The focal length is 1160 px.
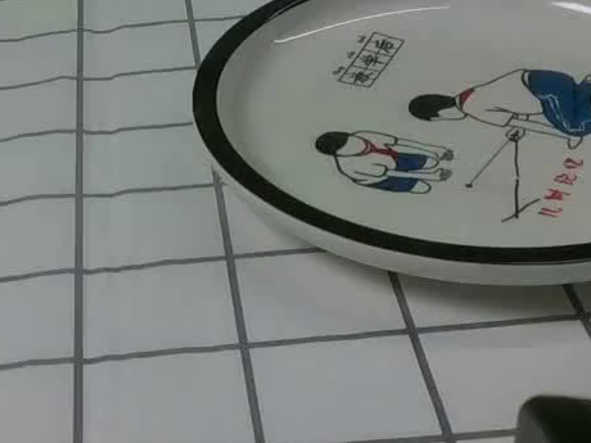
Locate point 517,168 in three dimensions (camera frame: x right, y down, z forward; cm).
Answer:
(7.2, -1.8, 39.5)

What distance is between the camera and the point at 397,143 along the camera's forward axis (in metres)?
0.408

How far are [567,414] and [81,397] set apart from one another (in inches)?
8.86

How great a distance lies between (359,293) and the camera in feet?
1.164

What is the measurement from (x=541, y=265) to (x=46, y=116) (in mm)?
203

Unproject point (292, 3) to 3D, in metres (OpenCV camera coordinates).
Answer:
(-0.001, -0.086, 0.458)

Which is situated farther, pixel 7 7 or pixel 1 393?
pixel 7 7

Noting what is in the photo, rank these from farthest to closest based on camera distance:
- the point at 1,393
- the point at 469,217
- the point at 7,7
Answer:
the point at 7,7 → the point at 469,217 → the point at 1,393

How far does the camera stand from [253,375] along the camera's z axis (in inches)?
12.89

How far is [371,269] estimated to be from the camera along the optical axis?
36.3 centimetres

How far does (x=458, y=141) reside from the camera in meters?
0.408

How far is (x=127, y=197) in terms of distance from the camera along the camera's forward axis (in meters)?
0.395

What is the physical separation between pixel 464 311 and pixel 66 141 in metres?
0.163

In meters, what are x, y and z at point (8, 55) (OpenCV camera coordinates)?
(-0.120, -0.070, 0.475)

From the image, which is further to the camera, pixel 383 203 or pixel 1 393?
pixel 383 203

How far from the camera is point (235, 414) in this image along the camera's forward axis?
0.315m

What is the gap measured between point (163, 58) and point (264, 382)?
0.623ft

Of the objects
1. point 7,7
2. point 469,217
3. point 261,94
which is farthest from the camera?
point 7,7

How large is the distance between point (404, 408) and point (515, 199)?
0.094 m

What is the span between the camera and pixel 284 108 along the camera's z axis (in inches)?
16.66

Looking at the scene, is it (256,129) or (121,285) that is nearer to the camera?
(121,285)

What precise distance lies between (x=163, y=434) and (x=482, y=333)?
9.6cm

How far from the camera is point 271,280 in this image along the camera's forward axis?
359mm
